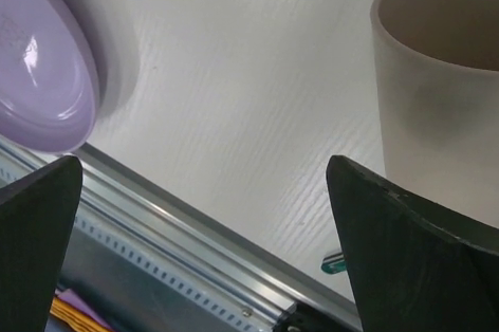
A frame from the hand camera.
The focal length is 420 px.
Query: Seen through the front of a slide of this image, which side holds the cup, right or left?
A: right
B: left
Result: A
Query: If I tell the robot to shift its gripper rightward in the camera frame, will that help it reach the cup?
A: yes
B: no
Result: A
